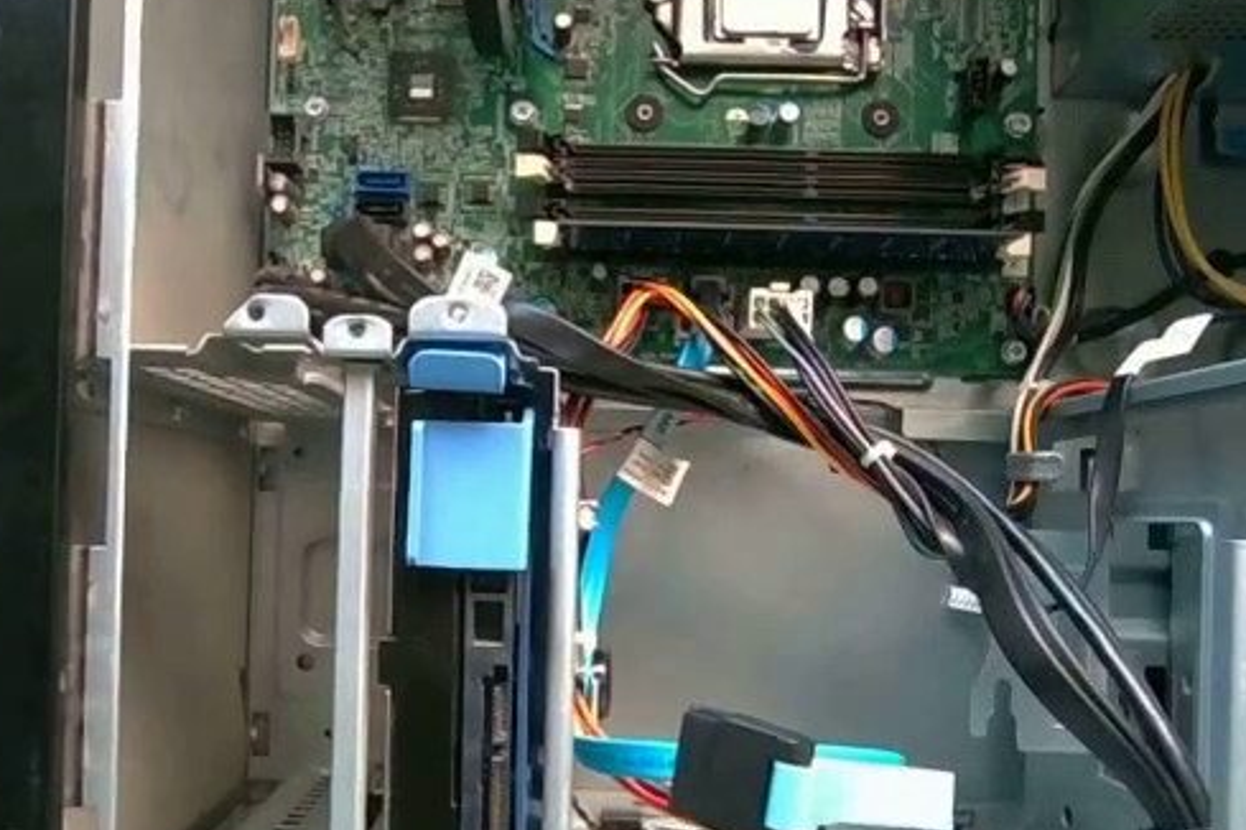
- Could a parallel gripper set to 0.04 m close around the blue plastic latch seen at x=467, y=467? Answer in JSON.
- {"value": true}
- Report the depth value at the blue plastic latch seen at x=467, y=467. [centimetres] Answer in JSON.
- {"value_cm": 17.9}
